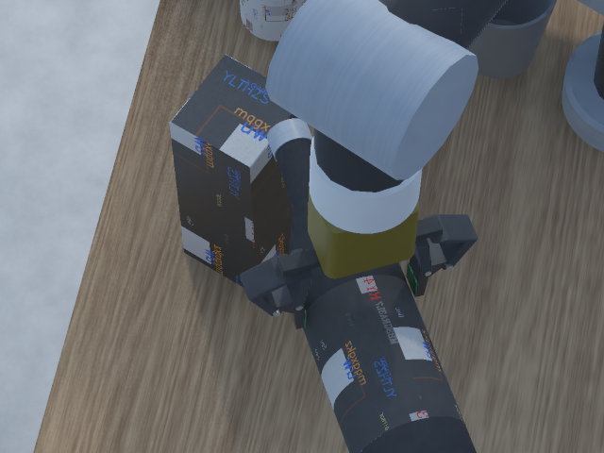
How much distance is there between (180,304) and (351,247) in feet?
1.283

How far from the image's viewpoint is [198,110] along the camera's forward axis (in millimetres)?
1641

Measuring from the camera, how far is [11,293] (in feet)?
8.521

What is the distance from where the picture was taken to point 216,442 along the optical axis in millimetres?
1725

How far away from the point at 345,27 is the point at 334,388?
0.957 feet

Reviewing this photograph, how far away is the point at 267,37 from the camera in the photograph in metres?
1.892

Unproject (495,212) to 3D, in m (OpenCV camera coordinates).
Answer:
(0.154, -0.011, 1.820)

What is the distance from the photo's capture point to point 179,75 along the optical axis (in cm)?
188.8

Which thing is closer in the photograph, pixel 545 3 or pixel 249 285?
pixel 249 285

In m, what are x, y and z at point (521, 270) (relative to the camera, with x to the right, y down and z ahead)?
(0.172, 0.034, 1.795)

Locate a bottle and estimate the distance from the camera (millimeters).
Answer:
(369, 339), 1471 millimeters

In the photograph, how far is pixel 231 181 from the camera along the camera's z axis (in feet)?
5.418

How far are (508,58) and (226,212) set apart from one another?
29.6 cm

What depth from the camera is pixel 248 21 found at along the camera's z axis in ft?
6.196

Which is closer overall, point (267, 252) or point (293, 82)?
point (293, 82)

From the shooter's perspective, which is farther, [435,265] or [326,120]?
[435,265]

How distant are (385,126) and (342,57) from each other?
4.6cm

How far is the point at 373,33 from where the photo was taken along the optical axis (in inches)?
50.37
